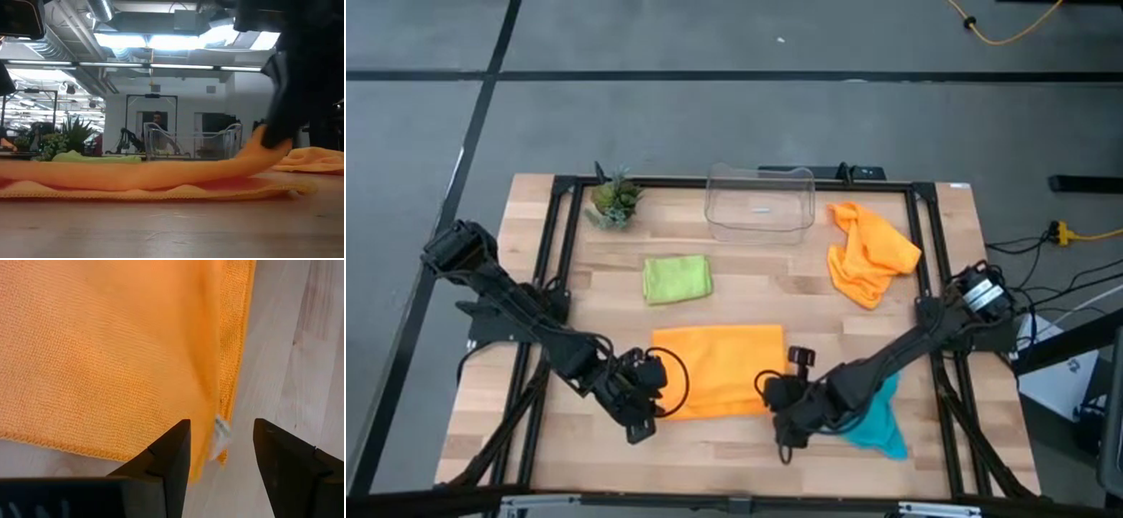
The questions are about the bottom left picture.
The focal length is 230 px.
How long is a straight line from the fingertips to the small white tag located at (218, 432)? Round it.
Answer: ~2 in
